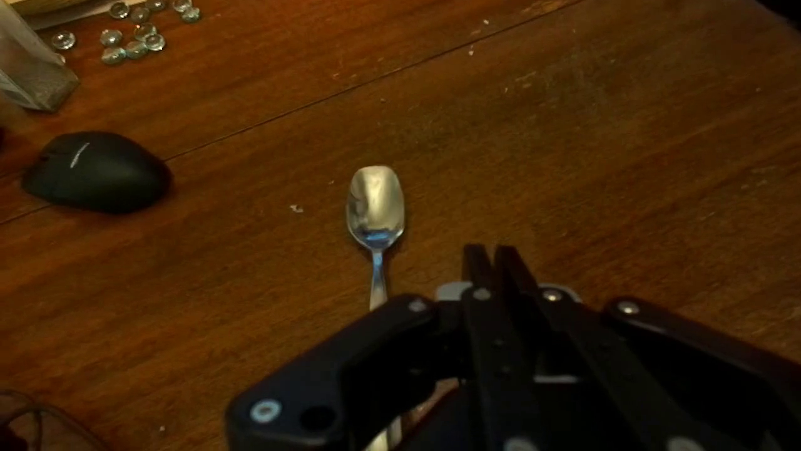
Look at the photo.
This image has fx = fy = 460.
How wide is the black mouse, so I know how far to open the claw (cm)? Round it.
6
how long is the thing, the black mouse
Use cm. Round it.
10
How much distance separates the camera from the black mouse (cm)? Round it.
32
